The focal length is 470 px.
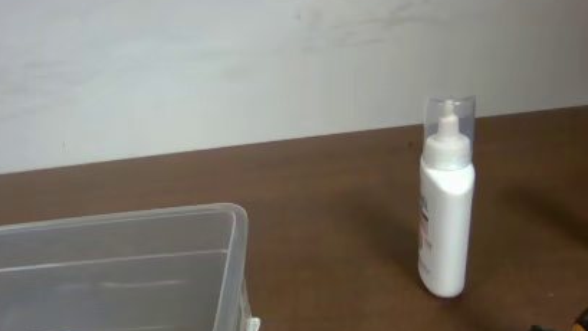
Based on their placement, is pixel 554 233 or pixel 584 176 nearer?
pixel 554 233

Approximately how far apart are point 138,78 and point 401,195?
0.36 m

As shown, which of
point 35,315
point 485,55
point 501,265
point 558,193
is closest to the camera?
point 35,315

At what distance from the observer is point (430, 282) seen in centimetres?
33.4

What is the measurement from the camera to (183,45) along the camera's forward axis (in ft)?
1.91

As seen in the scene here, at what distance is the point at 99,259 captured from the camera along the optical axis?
304 mm

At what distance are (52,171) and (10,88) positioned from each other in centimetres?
12.3

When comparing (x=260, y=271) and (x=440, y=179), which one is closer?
(x=440, y=179)

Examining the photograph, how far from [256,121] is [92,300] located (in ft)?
1.16

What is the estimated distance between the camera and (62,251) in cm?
30.1

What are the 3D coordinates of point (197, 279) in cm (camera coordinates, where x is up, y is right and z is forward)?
(-7.8, -6.6, 30.9)

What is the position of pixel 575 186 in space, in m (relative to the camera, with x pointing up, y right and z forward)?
(-0.020, 0.260, 0.448)

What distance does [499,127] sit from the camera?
22.88 inches

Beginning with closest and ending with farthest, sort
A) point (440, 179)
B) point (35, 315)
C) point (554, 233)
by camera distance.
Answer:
point (440, 179)
point (35, 315)
point (554, 233)

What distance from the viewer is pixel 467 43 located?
22.92 inches

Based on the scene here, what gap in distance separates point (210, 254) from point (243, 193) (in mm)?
211

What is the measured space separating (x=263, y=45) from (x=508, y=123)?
314 millimetres

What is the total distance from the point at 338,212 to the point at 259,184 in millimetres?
109

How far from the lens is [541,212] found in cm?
41.7

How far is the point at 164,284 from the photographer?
31.1 cm

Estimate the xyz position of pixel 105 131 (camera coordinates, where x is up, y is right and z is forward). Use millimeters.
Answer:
(46, -260, 630)

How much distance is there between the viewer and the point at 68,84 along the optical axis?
601 millimetres
